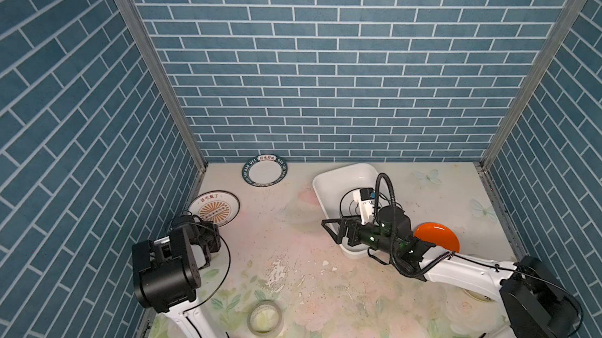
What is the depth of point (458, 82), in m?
1.010
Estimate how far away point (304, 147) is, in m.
1.238
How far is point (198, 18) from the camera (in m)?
0.860
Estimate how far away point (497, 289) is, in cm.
46.8
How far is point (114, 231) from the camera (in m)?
0.772
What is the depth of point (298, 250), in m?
0.994
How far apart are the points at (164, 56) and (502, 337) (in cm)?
116.1
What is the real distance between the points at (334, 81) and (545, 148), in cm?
70.6
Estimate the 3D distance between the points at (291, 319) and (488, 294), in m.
0.543
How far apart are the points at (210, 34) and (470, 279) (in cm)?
94.5
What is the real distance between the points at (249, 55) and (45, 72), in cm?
50.0
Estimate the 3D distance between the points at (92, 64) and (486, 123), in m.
1.233
